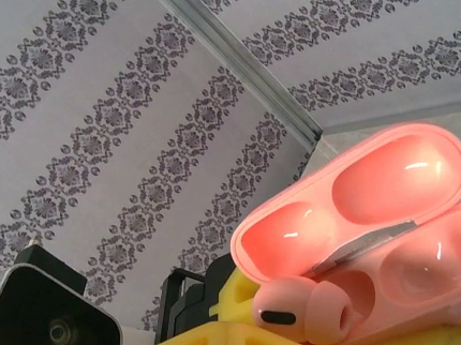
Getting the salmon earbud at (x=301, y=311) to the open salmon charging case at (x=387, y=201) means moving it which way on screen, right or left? right
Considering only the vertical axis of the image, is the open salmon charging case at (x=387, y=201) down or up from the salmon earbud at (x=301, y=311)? up
